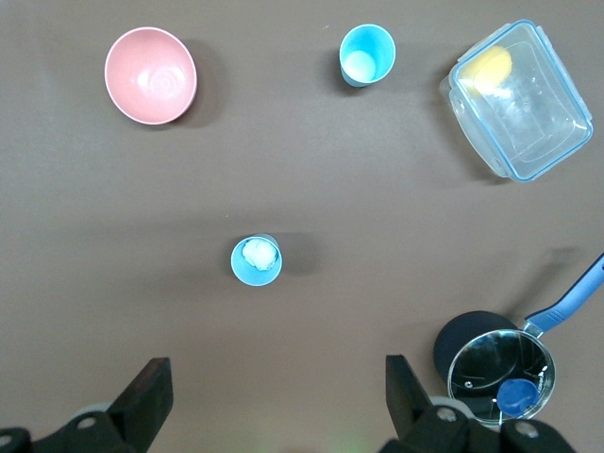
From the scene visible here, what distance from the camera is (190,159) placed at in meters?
0.602

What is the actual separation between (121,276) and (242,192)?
0.263 metres

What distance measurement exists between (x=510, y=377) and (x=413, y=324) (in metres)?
0.184

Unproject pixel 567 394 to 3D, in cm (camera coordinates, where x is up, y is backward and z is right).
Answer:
(-30.8, -67.2, 48.9)

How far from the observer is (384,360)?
0.666m

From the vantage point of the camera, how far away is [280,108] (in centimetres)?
58.5

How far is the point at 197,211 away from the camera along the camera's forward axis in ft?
2.030

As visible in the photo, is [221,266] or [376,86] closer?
[376,86]

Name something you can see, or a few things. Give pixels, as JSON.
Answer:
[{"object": "clear box", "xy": [527, 106]}]

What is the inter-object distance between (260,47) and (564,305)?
61.1 cm

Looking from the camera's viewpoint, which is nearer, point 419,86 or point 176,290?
point 419,86

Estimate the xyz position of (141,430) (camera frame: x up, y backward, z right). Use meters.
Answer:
(-0.068, -0.121, -0.055)

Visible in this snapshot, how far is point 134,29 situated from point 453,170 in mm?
533

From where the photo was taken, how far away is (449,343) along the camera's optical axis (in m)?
0.608

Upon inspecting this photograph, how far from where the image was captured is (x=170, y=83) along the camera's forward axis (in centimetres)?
57.0

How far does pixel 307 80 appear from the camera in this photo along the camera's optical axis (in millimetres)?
577

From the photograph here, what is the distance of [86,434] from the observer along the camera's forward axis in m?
0.098

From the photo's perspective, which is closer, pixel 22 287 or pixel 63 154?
pixel 63 154
